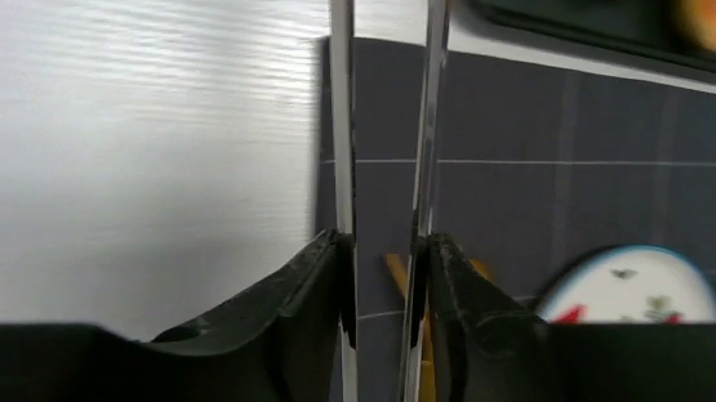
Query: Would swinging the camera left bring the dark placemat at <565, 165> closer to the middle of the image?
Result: no
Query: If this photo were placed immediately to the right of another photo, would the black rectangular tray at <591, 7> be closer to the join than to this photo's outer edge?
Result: no
